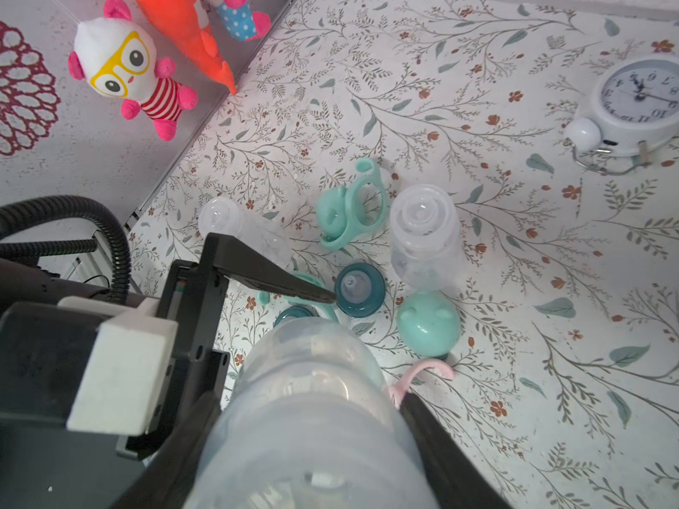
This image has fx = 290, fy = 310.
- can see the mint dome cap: yes
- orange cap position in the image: can't see any orange cap
